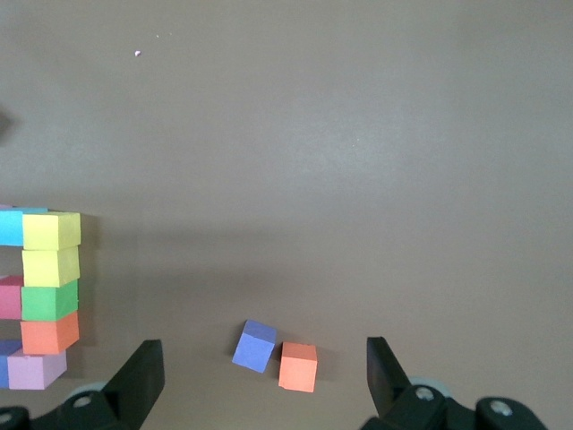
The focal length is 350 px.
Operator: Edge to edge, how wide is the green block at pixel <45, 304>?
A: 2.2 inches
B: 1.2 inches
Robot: A
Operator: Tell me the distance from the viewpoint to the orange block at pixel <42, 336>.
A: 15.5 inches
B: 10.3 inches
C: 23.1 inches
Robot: C
